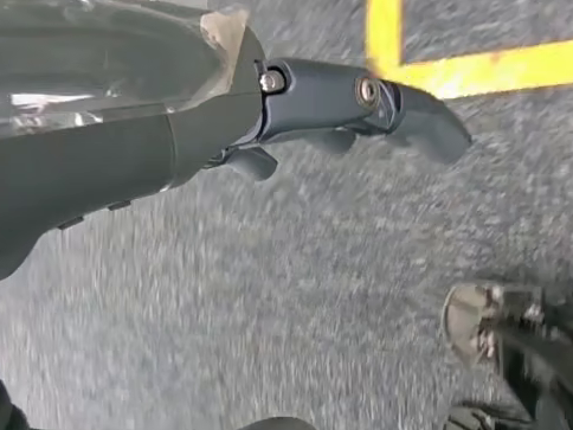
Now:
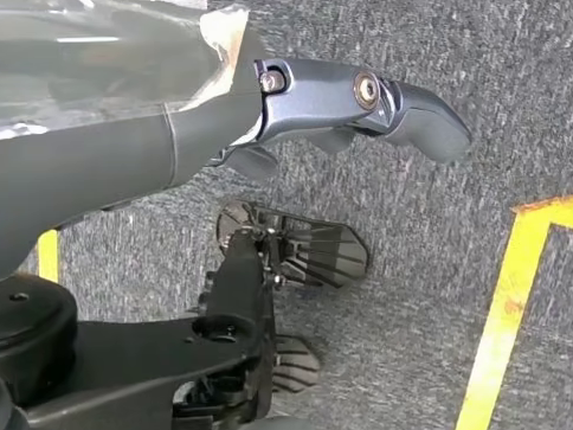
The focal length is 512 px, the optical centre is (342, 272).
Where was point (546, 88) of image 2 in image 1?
out of view
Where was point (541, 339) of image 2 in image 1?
out of view
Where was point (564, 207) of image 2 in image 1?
out of view
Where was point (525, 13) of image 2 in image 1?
out of view
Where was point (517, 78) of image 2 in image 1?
out of view
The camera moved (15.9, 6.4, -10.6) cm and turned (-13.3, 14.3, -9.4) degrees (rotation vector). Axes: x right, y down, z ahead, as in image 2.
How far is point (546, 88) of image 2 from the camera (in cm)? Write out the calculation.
Match in image 1: out of view, so can't triangulate
Depth ≈ 57.6 cm
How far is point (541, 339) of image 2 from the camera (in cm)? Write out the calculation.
Match in image 1: out of view, so can't triangulate
Depth ≈ 65.3 cm
